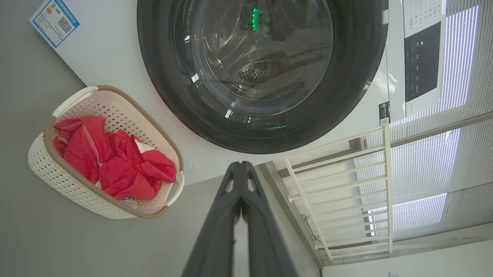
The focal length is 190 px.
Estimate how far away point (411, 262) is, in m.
2.46
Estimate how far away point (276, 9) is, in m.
0.38
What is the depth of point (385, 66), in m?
0.41
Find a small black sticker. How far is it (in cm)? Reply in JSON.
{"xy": [384, 112], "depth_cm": 47.5}
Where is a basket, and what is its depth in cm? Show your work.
Position in the image: (100, 101)
Edges: (77, 203), (148, 115)
Span in the image = √((148 - 77)² + (203 - 115)²) = 113 px
Actual span ≈ 25.5 cm
Distance from the camera = focal length × actual span / span in the image = 190 × 25.5 / 113 = 42.9 cm
